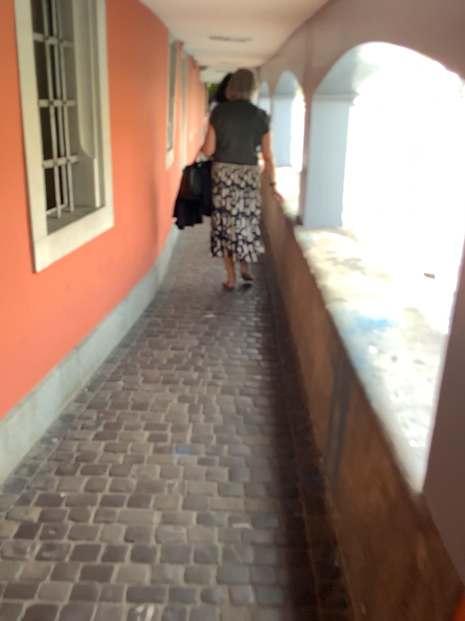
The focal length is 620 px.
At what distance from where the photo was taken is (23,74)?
249 centimetres

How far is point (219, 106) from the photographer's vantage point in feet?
14.6

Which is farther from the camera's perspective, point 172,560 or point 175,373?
point 175,373

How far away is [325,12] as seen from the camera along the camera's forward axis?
3.29 m

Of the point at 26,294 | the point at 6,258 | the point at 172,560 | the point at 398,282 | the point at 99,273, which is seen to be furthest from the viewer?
the point at 99,273

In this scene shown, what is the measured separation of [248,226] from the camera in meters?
4.63

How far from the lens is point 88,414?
9.58 ft

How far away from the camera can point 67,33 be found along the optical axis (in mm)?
3120

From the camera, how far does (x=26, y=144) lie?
241 cm

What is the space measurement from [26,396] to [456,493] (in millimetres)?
1879

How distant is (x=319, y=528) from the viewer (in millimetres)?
2242

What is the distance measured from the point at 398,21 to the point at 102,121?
1.79m

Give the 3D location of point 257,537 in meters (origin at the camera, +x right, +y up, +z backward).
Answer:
(0.09, -0.80, -2.17)

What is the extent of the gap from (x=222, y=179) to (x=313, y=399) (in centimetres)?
219

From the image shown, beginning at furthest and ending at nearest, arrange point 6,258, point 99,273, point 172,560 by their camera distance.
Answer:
point 99,273, point 6,258, point 172,560

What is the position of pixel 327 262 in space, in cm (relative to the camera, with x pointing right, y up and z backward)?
(53, 27, -343)

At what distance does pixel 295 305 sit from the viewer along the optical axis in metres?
3.30

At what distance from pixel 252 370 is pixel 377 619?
6.37 feet

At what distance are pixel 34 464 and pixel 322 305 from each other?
4.90ft

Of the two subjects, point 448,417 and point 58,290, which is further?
point 58,290

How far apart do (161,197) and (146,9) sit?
4.24 ft

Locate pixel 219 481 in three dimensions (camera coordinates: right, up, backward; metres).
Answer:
(-0.05, -0.69, -2.48)
